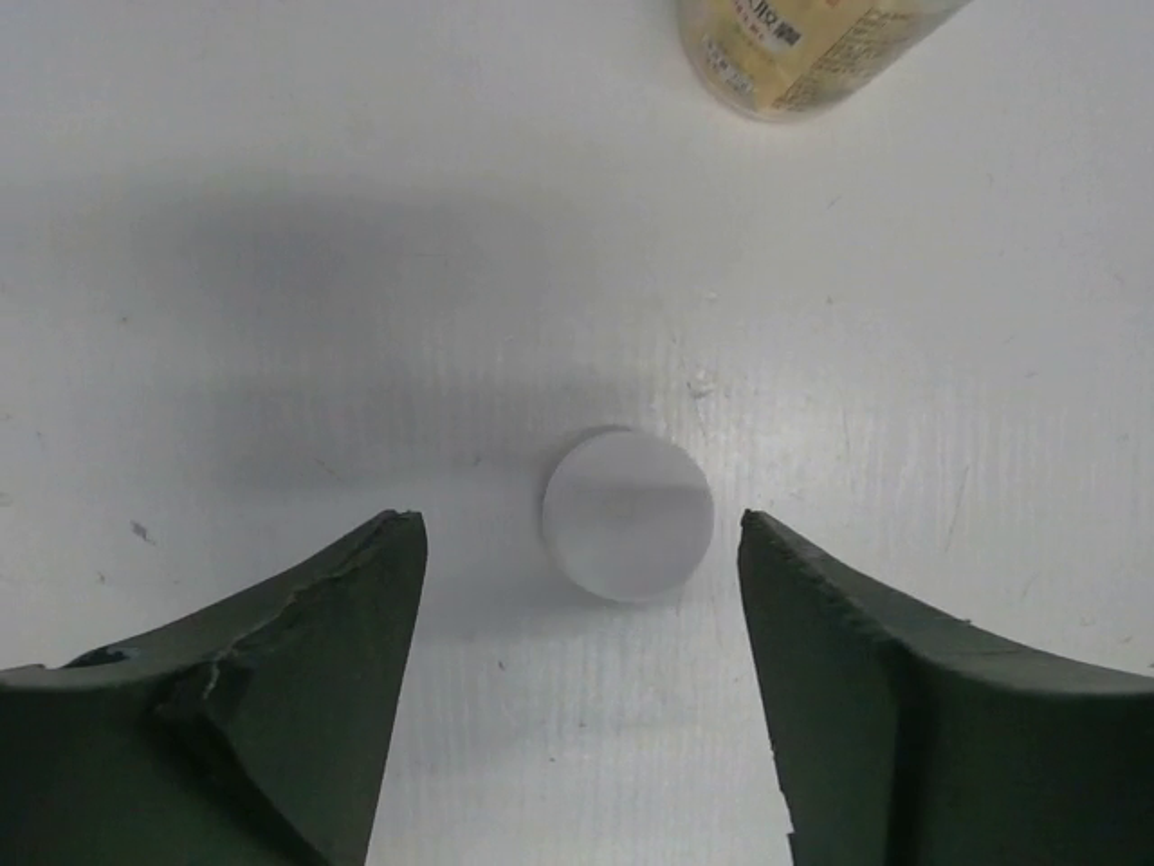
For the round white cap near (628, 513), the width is 1.7 inches.
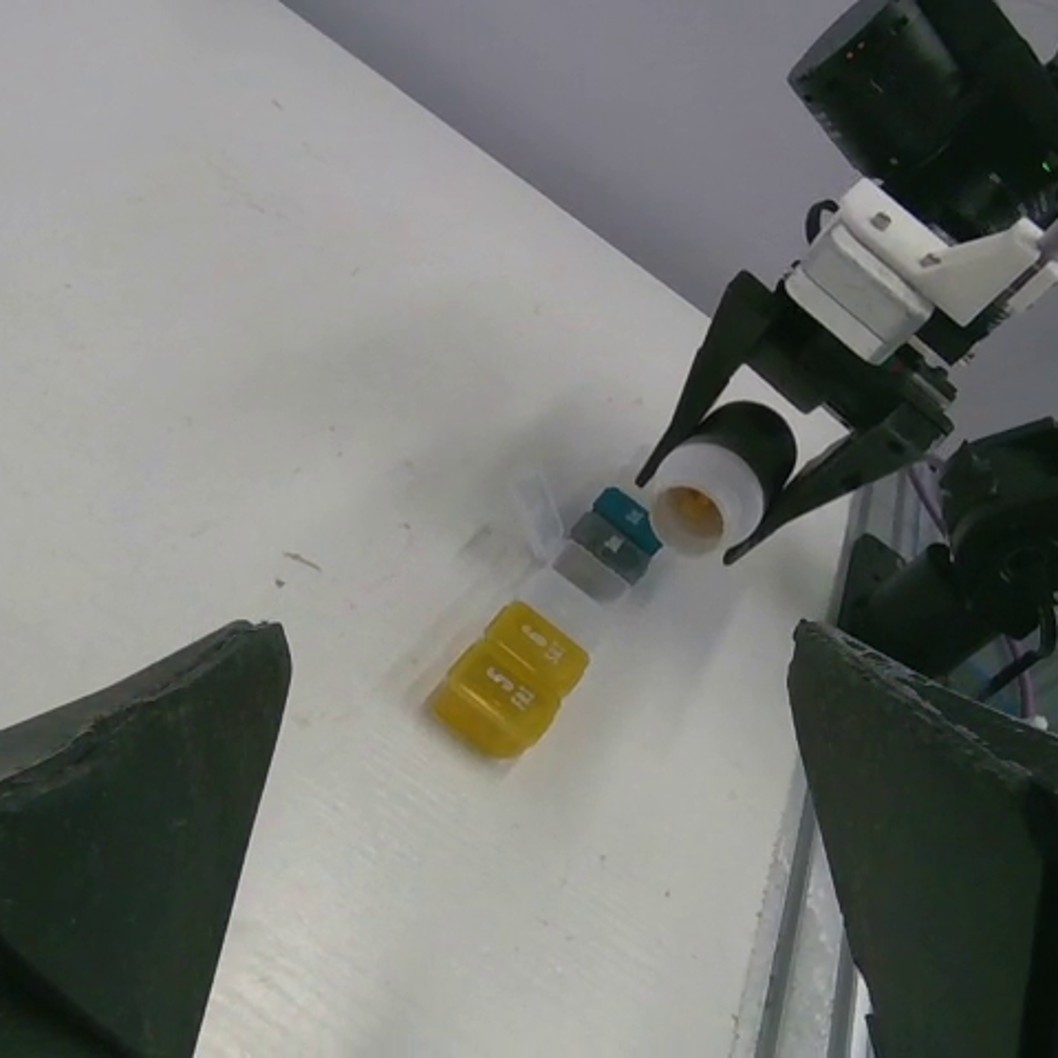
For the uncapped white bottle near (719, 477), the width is 1.8 inches.
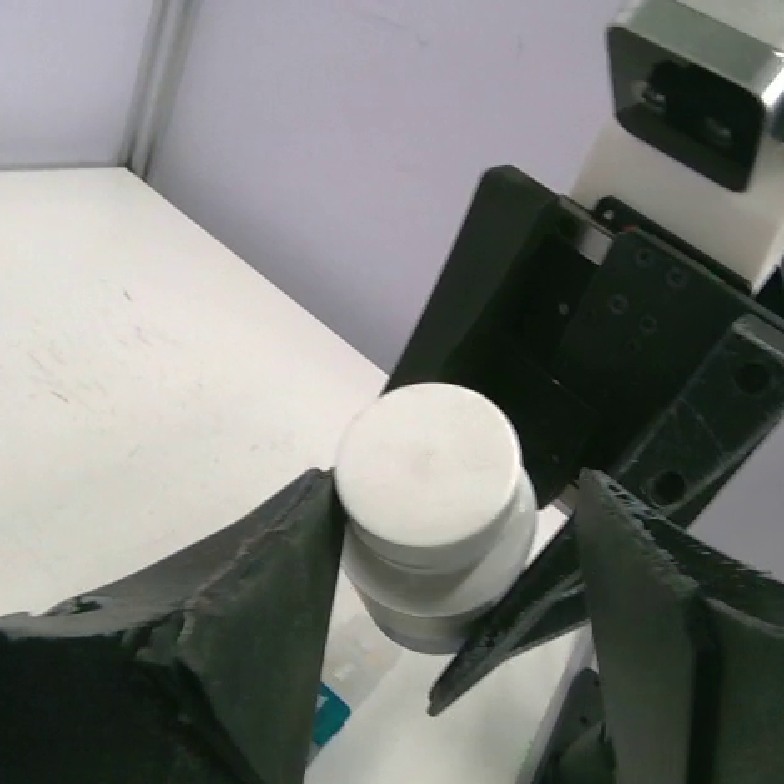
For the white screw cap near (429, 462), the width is 1.5 inches.
